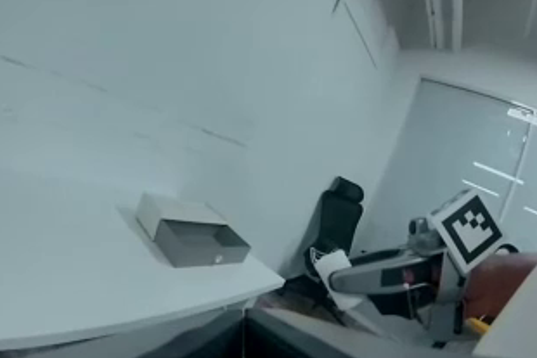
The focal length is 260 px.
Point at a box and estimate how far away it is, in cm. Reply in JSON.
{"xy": [187, 230], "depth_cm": 70.8}
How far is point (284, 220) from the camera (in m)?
1.791
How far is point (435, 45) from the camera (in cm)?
201.2
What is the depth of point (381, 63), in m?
2.014
